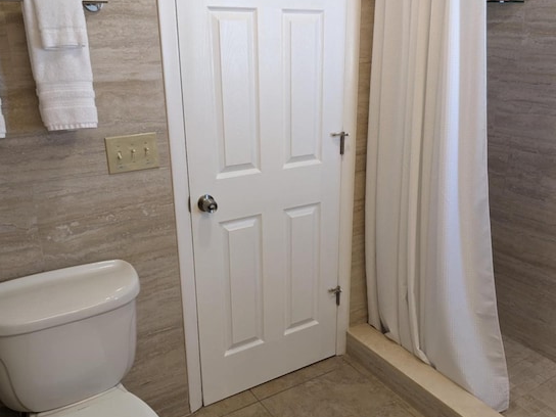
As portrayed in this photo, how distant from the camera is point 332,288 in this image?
2308mm

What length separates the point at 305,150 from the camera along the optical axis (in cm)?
203

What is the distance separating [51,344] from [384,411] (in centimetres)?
130

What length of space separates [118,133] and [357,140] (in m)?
1.01

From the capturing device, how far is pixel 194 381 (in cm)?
203

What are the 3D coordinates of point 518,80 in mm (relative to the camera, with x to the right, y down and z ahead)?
(1076, -573, 2242)

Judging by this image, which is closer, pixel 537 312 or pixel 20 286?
pixel 20 286

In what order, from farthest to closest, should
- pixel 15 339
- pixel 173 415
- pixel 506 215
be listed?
1. pixel 506 215
2. pixel 173 415
3. pixel 15 339

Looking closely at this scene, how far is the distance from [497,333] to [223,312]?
3.49ft

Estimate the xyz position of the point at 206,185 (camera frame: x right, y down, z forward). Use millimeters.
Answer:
(-254, -83, 1839)

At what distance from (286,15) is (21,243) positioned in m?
1.16

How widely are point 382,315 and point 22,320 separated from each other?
1.52m

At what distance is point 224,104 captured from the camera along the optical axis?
180 cm

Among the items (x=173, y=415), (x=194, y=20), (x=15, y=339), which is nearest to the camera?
(x=15, y=339)

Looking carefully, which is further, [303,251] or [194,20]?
[303,251]

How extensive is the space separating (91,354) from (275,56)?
3.81ft

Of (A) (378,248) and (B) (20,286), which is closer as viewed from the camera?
(B) (20,286)

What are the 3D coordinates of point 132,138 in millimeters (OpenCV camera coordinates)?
(-465, -224, 1647)

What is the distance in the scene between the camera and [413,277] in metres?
2.07

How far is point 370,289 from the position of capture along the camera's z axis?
236 centimetres

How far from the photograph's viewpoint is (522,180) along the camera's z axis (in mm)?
2304

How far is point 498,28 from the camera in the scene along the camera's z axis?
2.29 m

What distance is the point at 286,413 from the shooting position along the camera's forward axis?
206 centimetres
